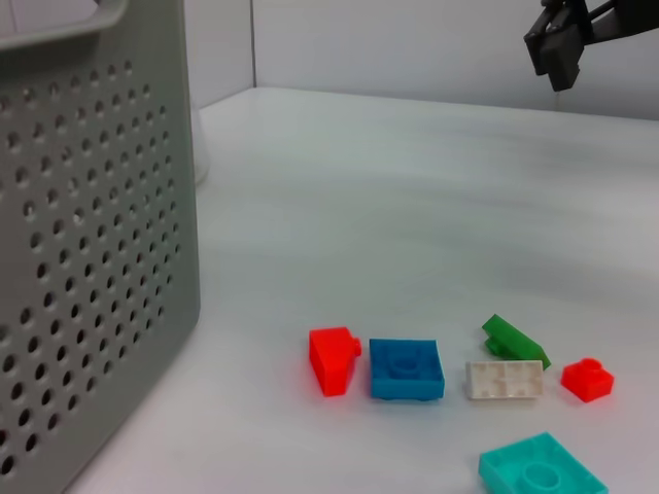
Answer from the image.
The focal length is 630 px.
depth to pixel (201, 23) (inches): 28
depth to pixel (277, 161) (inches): 23
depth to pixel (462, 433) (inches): 10
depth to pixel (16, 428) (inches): 7
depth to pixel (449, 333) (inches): 13
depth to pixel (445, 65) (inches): 31
